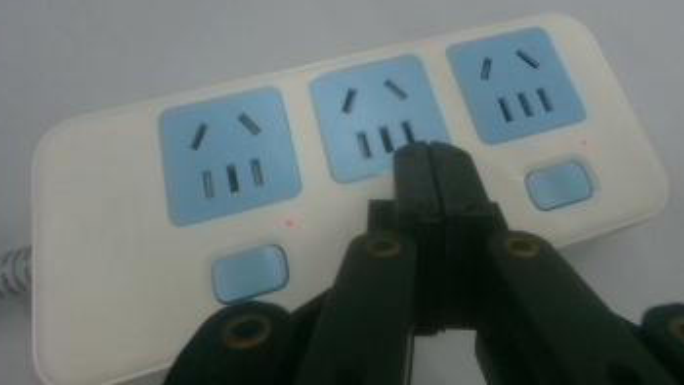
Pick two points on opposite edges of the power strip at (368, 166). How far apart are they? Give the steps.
Real size ≈ 16.4 cm
Opposite edges: (34, 270), (620, 89)
Apparent size = sqrt((620 - 34)^2 + (270 - 89)^2) = 613 px
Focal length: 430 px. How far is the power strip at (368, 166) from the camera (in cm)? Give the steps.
Distance = focal length * real size / apparent size = 430 * 16.4 / 613 = 11.5 cm
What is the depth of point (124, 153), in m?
0.112
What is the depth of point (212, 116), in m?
0.117
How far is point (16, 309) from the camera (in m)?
0.123
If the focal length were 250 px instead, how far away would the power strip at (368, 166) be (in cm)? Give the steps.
Distance = focal length * real size / apparent size = 250 * 16.4 / 613 = 6.7 cm
